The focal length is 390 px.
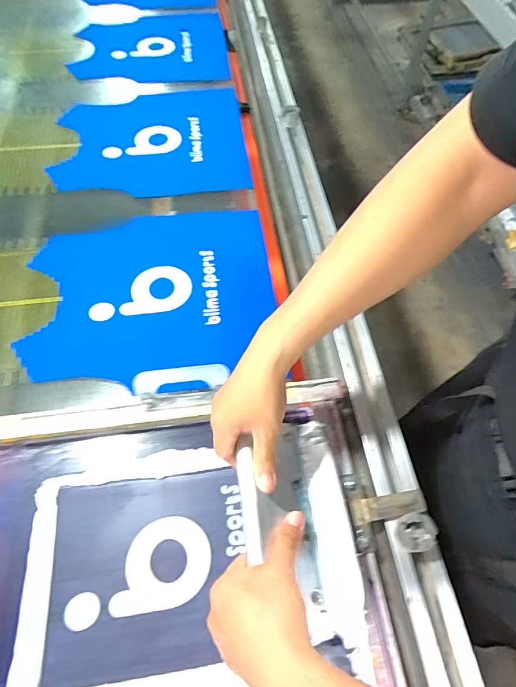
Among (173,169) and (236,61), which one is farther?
(236,61)

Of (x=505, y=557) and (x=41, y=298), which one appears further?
(x=41, y=298)

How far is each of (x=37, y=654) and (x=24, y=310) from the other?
0.45m

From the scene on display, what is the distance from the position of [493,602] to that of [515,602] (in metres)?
0.03

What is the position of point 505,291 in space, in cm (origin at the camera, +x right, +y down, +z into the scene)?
(88.5, -18.6, 138.7)

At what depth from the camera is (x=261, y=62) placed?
35.75 inches

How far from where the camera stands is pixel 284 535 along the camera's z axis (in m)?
0.37

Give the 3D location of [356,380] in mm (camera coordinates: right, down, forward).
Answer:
(132, 50, 525)

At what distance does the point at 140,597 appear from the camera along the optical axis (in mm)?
427

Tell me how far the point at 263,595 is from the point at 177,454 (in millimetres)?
218

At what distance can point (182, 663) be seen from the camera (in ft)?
1.31

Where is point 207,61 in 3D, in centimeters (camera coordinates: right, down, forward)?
(-12.5, -70.5, 98.7)

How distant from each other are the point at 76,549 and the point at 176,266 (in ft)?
1.40

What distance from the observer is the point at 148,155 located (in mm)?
781

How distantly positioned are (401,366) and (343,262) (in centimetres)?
120.1

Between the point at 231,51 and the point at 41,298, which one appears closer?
the point at 41,298

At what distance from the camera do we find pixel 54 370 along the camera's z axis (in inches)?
22.05

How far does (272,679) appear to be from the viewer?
27.0 cm

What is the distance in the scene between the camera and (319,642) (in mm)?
409

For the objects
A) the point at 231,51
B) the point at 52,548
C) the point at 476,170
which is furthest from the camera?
the point at 231,51

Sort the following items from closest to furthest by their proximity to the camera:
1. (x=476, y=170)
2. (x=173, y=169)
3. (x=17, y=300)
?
(x=476, y=170)
(x=17, y=300)
(x=173, y=169)

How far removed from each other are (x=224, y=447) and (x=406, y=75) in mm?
2530

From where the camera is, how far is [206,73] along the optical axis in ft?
3.31
